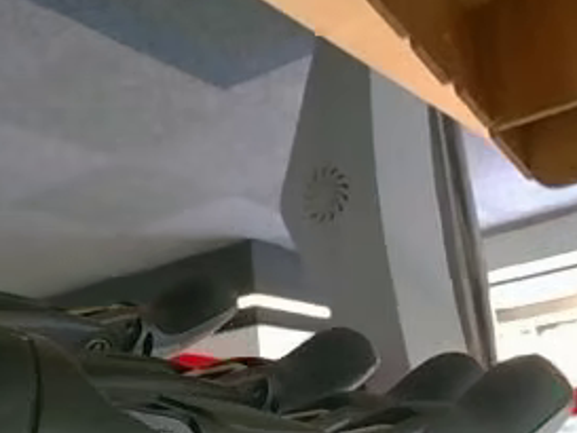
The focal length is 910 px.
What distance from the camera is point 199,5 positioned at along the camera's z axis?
1887 millimetres

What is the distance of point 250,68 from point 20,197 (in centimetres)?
101.7

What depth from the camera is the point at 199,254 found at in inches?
135.29

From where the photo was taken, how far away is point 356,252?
1.438m

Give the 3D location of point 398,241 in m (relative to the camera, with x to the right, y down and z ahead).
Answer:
(0.177, 0.039, 1.450)

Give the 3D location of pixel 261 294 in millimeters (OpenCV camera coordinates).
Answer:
(-93, 275, 3305)

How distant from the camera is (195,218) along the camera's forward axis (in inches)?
121.36

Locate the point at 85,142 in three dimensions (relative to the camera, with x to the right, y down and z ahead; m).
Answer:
(-0.543, -0.203, 2.475)

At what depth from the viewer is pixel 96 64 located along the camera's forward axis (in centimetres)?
210.1

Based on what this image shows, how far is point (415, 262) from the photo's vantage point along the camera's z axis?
147.6 centimetres

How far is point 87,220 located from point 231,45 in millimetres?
1205

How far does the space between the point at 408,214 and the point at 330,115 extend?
8.39 inches

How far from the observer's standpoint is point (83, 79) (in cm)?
216.7

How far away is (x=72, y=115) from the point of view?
2332 millimetres

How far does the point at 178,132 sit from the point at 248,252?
3.188 ft

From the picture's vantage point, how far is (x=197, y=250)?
134.34 inches
